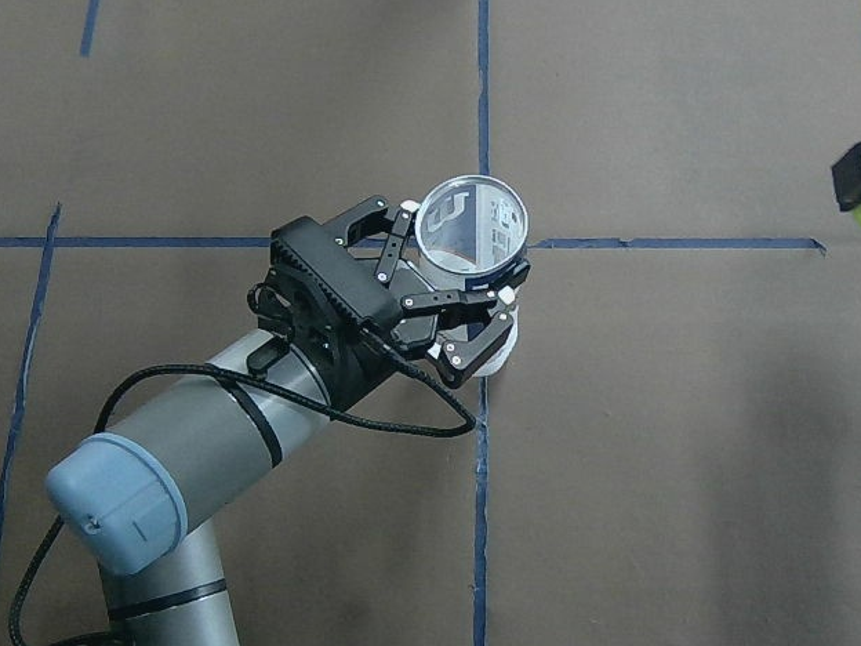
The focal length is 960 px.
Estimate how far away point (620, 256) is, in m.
0.89
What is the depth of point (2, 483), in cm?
81.4
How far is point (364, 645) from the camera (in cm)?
76.8
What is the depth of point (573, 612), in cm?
78.1
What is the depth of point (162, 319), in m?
0.86
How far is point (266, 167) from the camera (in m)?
0.93
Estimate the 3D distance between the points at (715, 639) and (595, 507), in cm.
14.2
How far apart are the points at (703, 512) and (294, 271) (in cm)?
43.3
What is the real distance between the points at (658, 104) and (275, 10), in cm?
40.2
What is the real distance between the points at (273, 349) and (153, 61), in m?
0.54
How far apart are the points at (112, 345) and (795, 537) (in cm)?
61.4
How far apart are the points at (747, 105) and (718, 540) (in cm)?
43.1
